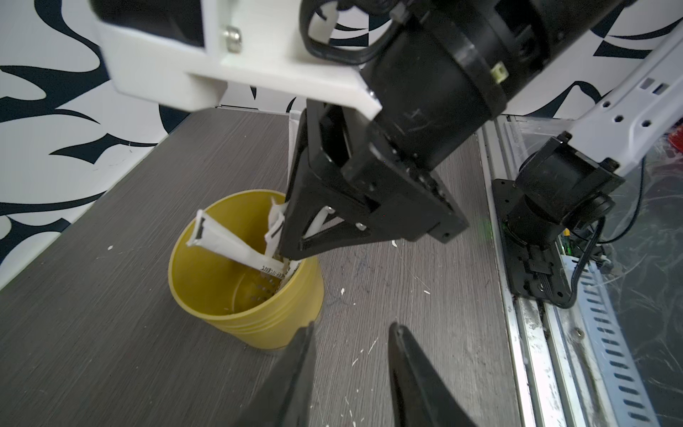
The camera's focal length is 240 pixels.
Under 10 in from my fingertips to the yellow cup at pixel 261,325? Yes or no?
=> yes
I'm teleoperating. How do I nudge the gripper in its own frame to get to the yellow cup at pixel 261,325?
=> 2.8 in to the left, 3.2 in down, 2.7 in forward
